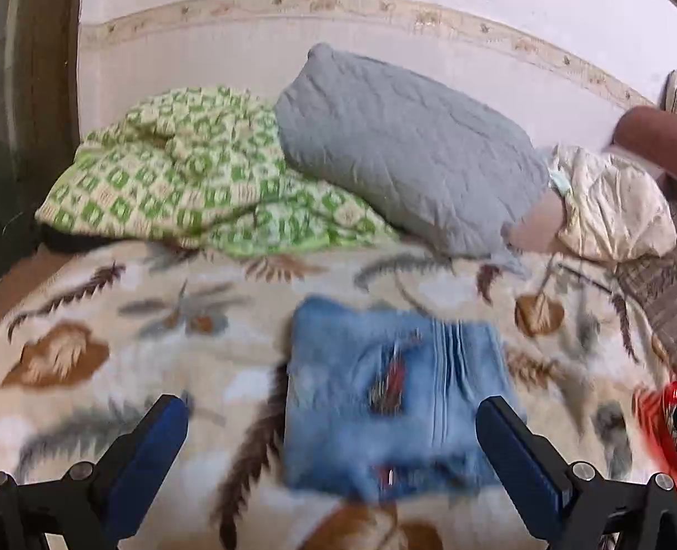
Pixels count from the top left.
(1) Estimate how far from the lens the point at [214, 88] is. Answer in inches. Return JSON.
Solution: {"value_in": 27.3}
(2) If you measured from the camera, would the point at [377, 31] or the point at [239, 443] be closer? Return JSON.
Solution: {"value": "point at [239, 443]"}
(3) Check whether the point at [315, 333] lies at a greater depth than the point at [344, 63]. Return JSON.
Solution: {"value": false}
